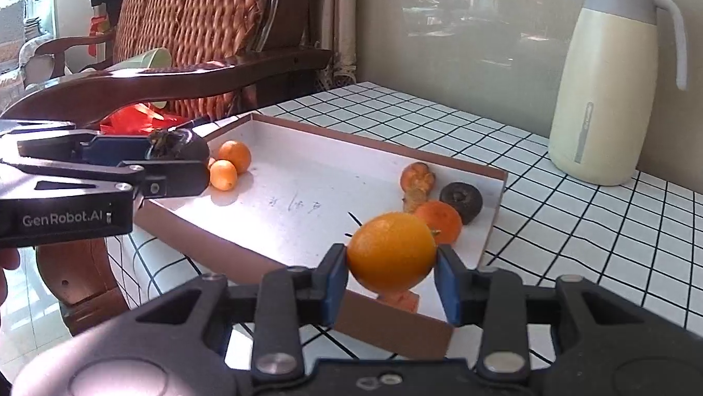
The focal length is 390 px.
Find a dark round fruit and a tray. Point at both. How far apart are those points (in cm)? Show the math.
Dark round fruit: pixel (463, 196), depth ~ 37.1 cm
Tray: pixel (313, 182), depth ~ 42.3 cm
Offset across the image ~ 15.6 cm
Depth offset = 42.3 - 37.1 = 5.2 cm
Total distance = sqrt(offset across the image**2 + depth offset**2) = sqrt(15.6**2 + 5.2**2) = 16.4 cm
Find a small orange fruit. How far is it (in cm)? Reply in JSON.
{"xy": [235, 152], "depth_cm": 40.8}
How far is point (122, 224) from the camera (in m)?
0.123
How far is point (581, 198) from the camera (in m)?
0.423
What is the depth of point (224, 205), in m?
0.371
